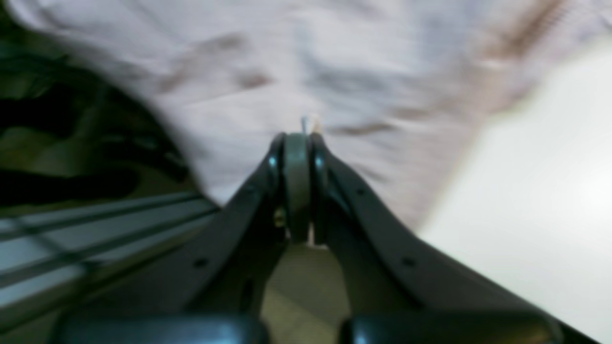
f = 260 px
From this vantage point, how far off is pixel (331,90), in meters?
It's 0.162 m away.
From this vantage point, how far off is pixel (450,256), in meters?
It's 0.169 m away.
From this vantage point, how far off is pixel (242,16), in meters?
It's 0.174 m away.
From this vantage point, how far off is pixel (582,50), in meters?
It's 0.157 m away.
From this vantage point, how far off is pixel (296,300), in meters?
It's 0.938 m away.
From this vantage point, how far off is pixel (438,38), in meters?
It's 0.167 m away.
